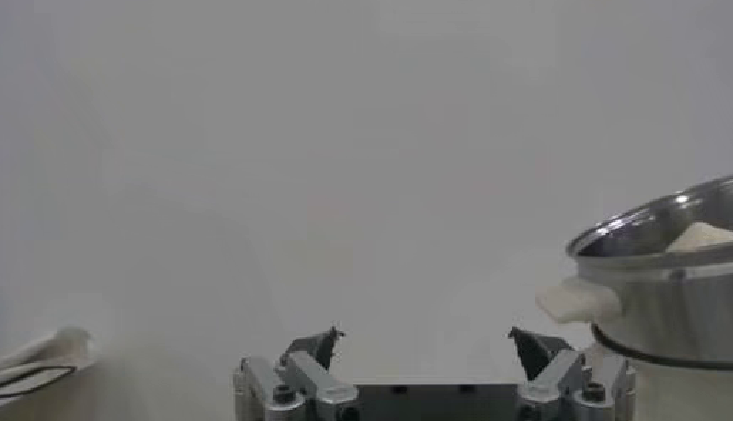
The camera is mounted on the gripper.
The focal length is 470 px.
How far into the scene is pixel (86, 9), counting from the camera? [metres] 0.673
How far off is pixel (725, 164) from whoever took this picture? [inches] 24.0
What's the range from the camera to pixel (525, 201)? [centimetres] 64.6
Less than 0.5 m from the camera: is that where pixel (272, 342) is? no
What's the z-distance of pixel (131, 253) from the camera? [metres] 0.688
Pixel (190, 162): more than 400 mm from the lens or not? yes
